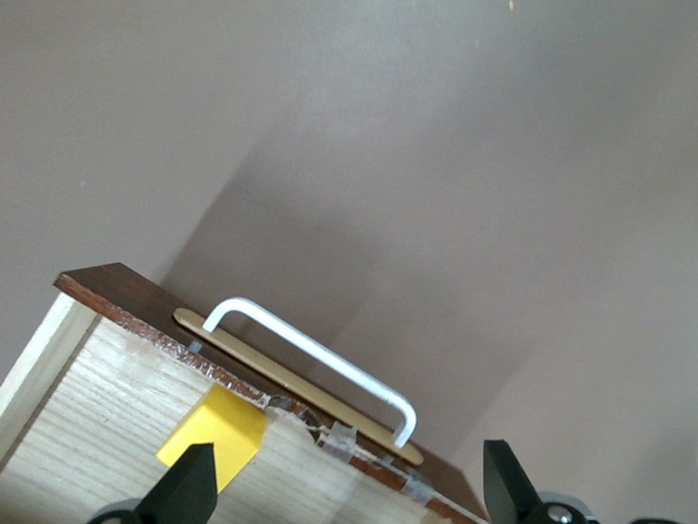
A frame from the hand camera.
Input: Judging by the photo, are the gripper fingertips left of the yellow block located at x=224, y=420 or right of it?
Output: Right
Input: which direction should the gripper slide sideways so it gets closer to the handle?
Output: Left
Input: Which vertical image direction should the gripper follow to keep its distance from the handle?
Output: Down
